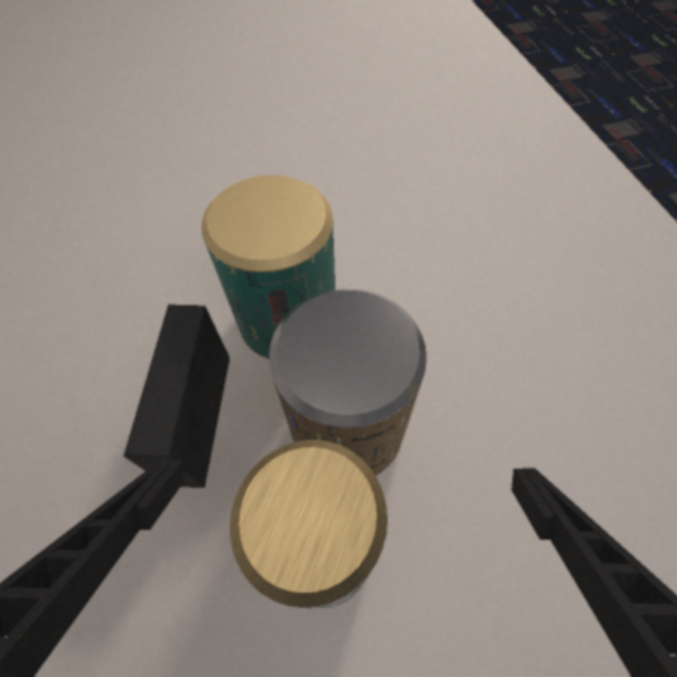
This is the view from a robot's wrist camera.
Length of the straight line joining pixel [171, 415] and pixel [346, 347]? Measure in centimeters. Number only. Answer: 10
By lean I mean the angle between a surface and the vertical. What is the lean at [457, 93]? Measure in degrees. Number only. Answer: 90
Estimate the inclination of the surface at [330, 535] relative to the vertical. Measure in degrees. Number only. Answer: 90
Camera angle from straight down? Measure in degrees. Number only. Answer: 31
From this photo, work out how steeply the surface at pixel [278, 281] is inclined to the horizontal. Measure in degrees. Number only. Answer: 90
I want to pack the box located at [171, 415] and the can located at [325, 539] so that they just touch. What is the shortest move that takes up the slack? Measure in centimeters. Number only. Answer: 6
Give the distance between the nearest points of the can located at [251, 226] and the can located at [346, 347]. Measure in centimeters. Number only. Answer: 2
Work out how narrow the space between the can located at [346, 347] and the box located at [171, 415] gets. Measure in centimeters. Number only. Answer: 5
